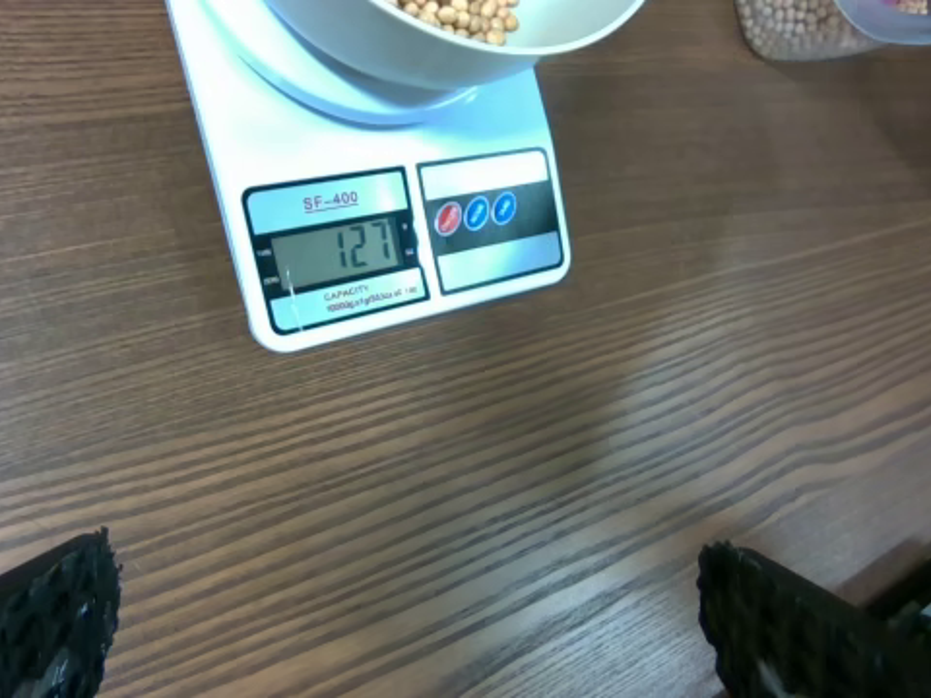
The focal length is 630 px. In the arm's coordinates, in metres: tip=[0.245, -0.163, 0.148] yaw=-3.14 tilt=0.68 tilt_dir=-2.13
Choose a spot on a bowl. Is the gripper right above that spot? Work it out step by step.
Bowl: pixel (359, 30)
Going straight down, the gripper lands at: (255, 478)
Gap right in the image ≈ 0.011 m
Gap up in the image ≈ 0.137 m
Image right, in the arm's axes = (cos(yaw), sin(yaw)) = (cos(-3.14), sin(-3.14)) = (-1.000, -0.002)
Image up, in the arm's axes = (-sin(yaw), cos(yaw)) = (0.002, -1.000)
Move = gap right × image right + gap up × image up = 0.011 × (-1.000, -0.002) + 0.137 × (0.002, -1.000) = (-0.011, -0.137) m
Target = tip + move = (0.245, -0.163) + (-0.011, -0.137) = (0.234, -0.300) m
Distance to move = √((-0.011)² + (-0.137)²) = 0.137 m
Lined up (within 0.02 m)? 0.137 ≥ 0.02, so no
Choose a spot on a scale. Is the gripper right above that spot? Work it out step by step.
Scale: pixel (390, 187)
Going straight down, the gripper lands at: (255, 478)
Gap right in the image ≈ 0.045 m
Gap up in the image ≈ 0.117 m
Image right, in the arm's axes = (cos(yaw), sin(yaw)) = (cos(-3.14), sin(-3.14)) = (-1.000, -0.002)
Image up, in the arm's axes = (-sin(yaw), cos(yaw)) = (0.002, -1.000)
Move = gap right × image right + gap up × image up = 0.045 × (-1.000, -0.002) + 0.117 × (0.002, -1.000) = (-0.045, -0.117) m
Target = tip + move = (0.245, -0.163) + (-0.045, -0.117) = (0.200, -0.280) m
Distance to move = √((-0.045)² + (-0.117)²) = 0.125 m
Lined up (within 0.02 m)? 0.125 ≥ 0.02, so no
